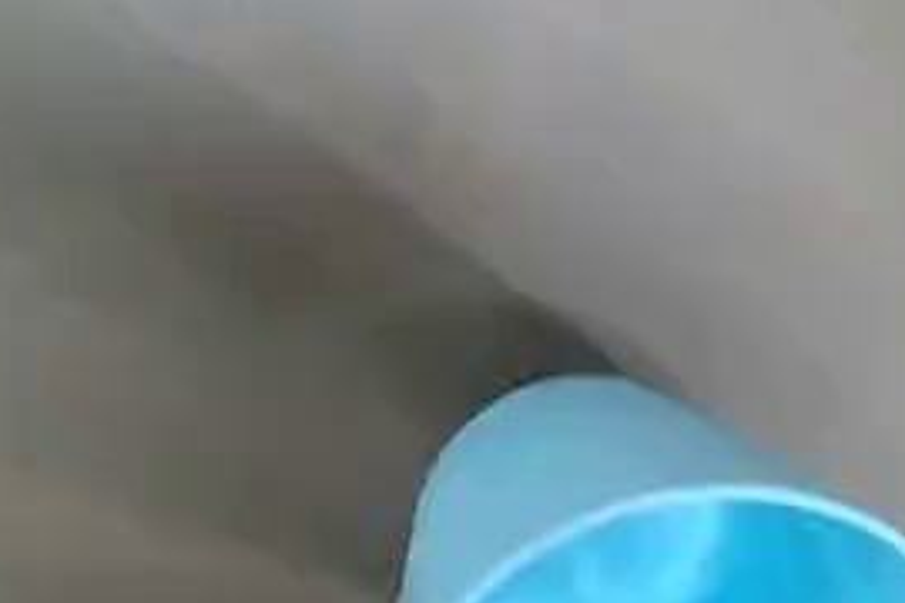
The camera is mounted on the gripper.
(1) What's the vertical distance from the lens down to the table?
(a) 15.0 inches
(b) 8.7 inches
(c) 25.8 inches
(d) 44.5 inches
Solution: (b) 8.7 inches
